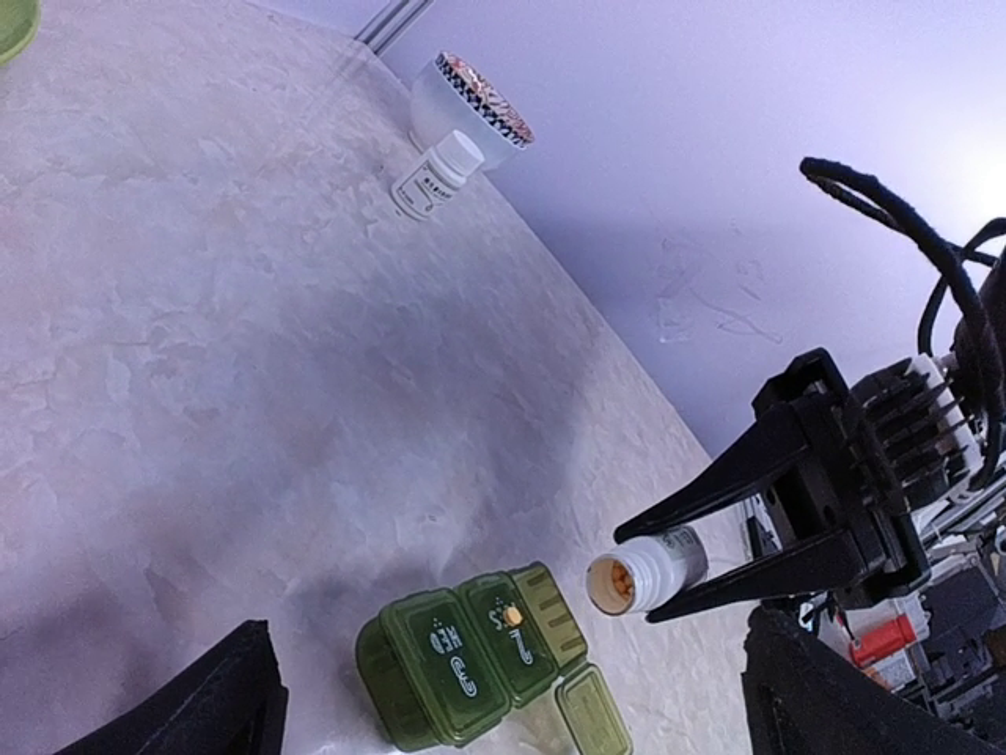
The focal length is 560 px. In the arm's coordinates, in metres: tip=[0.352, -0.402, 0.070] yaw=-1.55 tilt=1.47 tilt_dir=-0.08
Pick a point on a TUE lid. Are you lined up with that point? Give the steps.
TUE lid: pixel (588, 708)
Spot straight below the gripper: (334, 720)
Error right in the picture ~ 0.088 m
Error up in the picture ~ 0.025 m
Picture right, in the arm's axes = (cos(yaw), sin(yaw)) = (cos(-1.55), sin(-1.55)) = (0.021, -1.000)
Picture up, in the arm's axes = (-sin(yaw), cos(yaw)) = (1.000, 0.021)
Move = error right * picture right + error up * picture up = 0.088 * (0.021, -1.000) + 0.025 * (1.000, 0.021) = (0.027, -0.087) m
Target = tip + move = (0.352, -0.402) + (0.027, -0.087) = (0.379, -0.489) m
Distance to move = sqrt(0.027**2 + (-0.087)**2) = 0.091 m
Lined up (within 0.02 m)? 0.091 >= 0.02, so no
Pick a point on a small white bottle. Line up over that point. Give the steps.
Small white bottle: pixel (448, 164)
Spot straight below the gripper: (334, 720)
Error right in the picture ~ -0.037 m (measured parallel to the ground, though from here the point appears right of the landing spot)
Error up in the picture ~ 0.301 m
Picture right, in the arm's axes = (cos(yaw), sin(yaw)) = (cos(-1.55), sin(-1.55)) = (0.021, -1.000)
Picture up, in the arm's axes = (-sin(yaw), cos(yaw)) = (1.000, 0.021)
Move = error right * picture right + error up * picture up = -0.037 * (0.021, -1.000) + 0.301 * (1.000, 0.021) = (0.300, 0.043) m
Target = tip + move = (0.352, -0.402) + (0.300, 0.043) = (0.652, -0.359) m
Distance to move = sqrt(0.300**2 + 0.043**2) = 0.303 m
Lined up before moving (within 0.02 m)? 0.303 >= 0.02, so no
